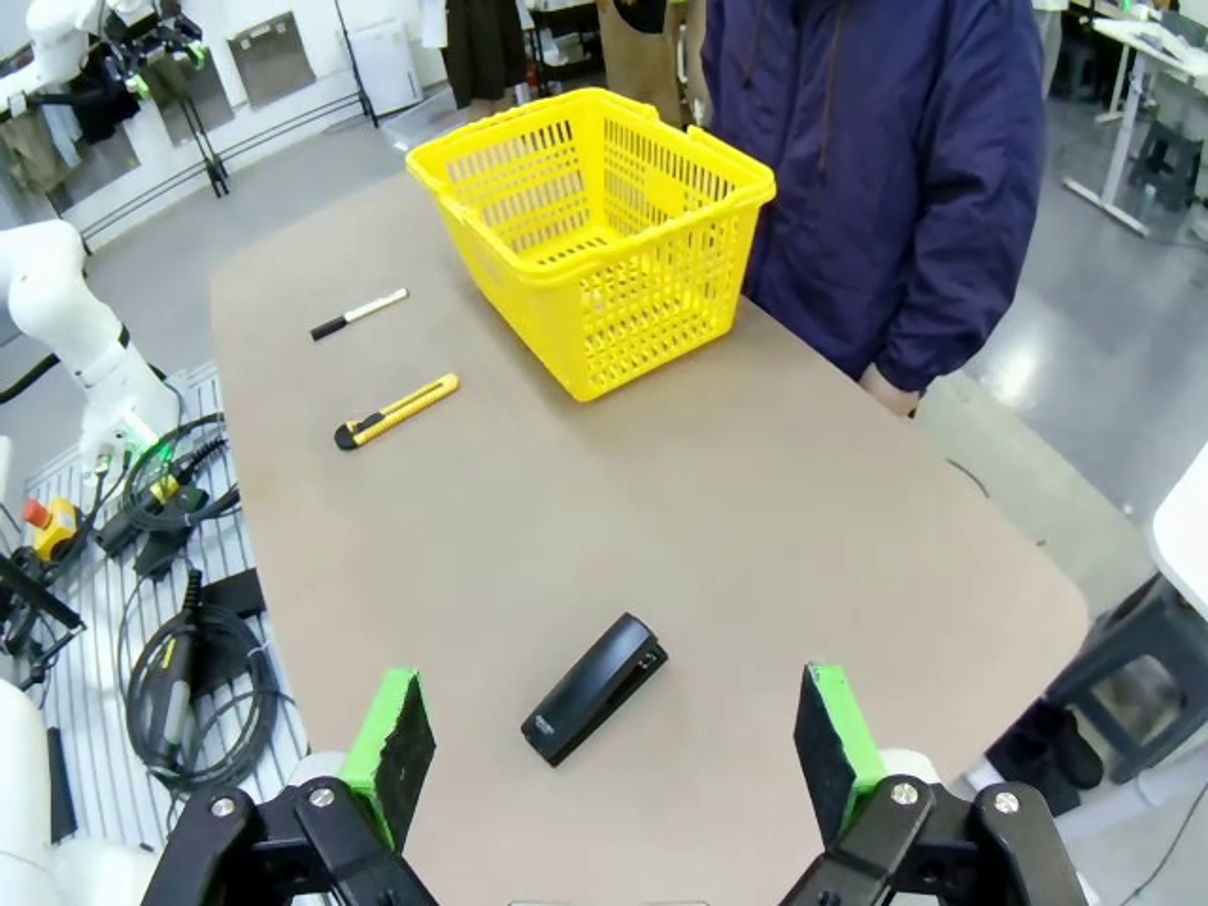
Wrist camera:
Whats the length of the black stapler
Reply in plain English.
Tip to tip, the black stapler measures about 11.4cm.
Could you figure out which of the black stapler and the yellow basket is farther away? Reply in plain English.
Given the black stapler and the yellow basket, the farther one from the lens is the yellow basket.
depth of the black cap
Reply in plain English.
The depth of the black cap is 81.4cm.
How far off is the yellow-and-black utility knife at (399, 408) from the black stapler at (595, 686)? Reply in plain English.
The straight-line distance between the black stapler and the yellow-and-black utility knife is 38.5cm.
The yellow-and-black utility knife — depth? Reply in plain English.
The z-distance from the camera to the yellow-and-black utility knife is 69.3cm.
